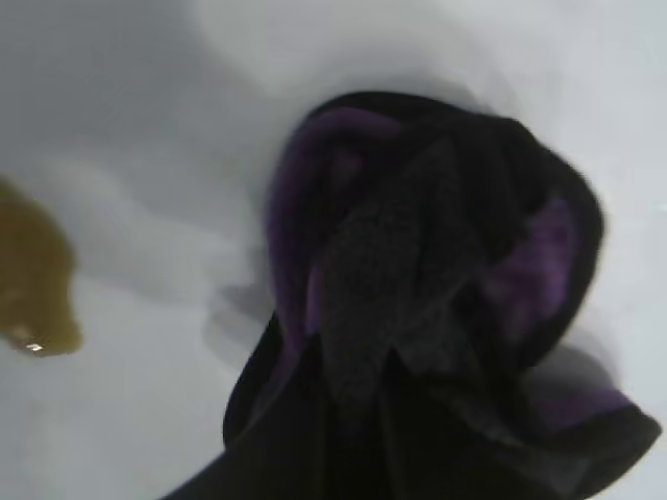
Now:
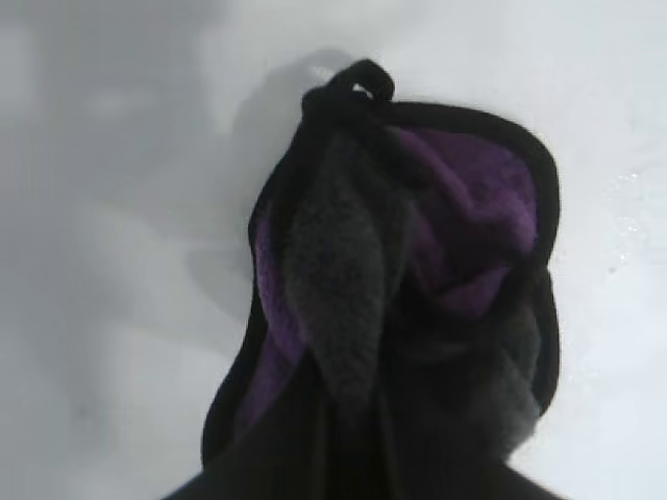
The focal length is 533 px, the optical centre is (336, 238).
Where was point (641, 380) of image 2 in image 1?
out of view
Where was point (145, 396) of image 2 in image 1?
[133, 388]
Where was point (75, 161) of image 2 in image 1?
[56, 126]
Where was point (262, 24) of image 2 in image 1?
out of view
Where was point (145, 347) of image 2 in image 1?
[135, 339]
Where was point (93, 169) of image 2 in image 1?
[77, 137]
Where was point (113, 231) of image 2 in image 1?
[100, 212]
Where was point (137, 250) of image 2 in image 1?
[128, 235]
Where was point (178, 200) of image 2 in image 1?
[180, 184]
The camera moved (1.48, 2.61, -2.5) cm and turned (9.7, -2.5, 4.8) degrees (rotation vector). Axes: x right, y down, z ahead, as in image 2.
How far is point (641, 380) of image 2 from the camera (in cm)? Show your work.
In image 1: out of view, so can't triangulate
Depth by eye ≈ 17.1 cm
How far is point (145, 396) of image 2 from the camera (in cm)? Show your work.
In image 1: (133, 388)
Lens distortion: small
Without the rotation = (133, 388) rotated by (-9.7, 2.5, -4.8) degrees = (164, 505)
Shift in y = 505 − 396 = 109 px
Pixels from centre = 505 − 238 = 267 px
Depth = (focal length × move down − pixels from centre × move ahead) ÷ shift = (533 × 2.61 − 267 × (-2.5)) ÷ 109 = (1391.13 − (-667.5)) ÷ 109 = 2058.63 ÷ 109 = 18.9 cm
